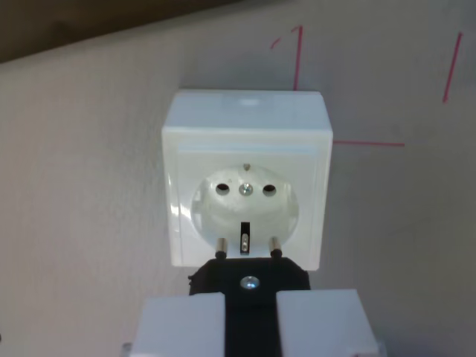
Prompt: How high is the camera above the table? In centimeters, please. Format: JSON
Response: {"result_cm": 19.2}

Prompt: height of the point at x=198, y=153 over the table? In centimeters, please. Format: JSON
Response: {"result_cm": 4.9}

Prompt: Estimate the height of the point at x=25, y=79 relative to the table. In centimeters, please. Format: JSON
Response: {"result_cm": 0.0}

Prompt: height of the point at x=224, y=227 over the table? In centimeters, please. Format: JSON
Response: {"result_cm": 3.8}

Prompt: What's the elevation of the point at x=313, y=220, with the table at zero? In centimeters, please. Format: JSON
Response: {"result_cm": 4.6}

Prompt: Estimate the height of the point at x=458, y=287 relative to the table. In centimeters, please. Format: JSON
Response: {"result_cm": 0.0}

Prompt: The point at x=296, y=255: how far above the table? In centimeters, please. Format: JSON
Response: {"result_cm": 4.8}

